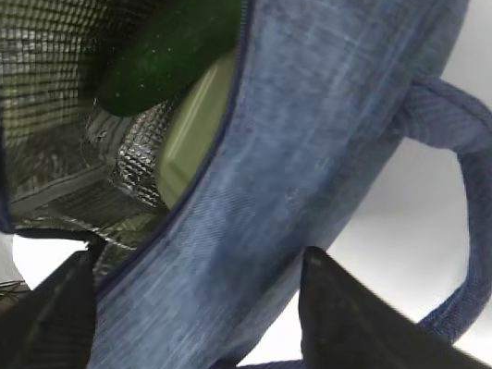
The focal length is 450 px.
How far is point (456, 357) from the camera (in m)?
0.072
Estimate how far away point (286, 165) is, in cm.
12.0
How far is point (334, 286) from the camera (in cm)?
9.5
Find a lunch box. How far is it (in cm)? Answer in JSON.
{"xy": [196, 132], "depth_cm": 25.6}
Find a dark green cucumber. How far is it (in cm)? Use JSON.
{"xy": [169, 44], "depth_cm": 23.1}
